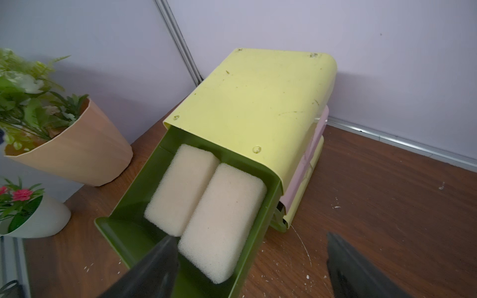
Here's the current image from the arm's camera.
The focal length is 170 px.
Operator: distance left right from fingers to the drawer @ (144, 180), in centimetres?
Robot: left 15.4 centimetres
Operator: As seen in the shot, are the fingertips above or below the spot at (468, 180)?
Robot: below
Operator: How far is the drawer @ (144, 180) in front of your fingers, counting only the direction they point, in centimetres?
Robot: 14.1 centimetres
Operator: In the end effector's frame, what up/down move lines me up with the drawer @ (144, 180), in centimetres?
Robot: down 6.3 centimetres
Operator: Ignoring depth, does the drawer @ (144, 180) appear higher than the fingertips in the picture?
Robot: yes
